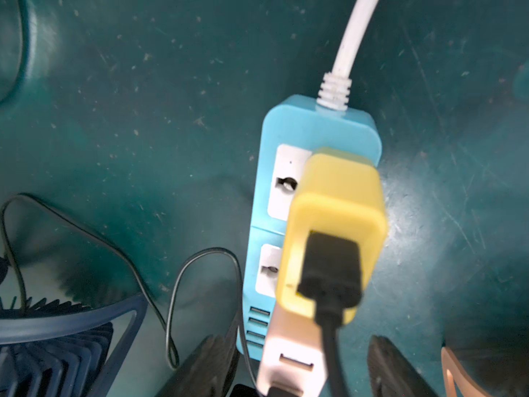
Aiming the tool tip at the light-blue power strip seen at x=300, y=124 without moving forward requires 0.5 centimetres right and 7.5 centimetres up.
In the pointing direction, the distance still to close between the jaws and the light-blue power strip seen at x=300, y=124 is 3.1 centimetres.
Along the tool axis, the navy desk fan seen at x=25, y=374 sits beyond the tool tip by 2.9 centimetres.
Measured sideways from the fingers, the position of the yellow adapter seen at x=337, y=206 is 1.3 centimetres right.
The horizontal offset in the image from the tool tip to the navy desk fan seen at x=25, y=374 is 16.0 centimetres left.
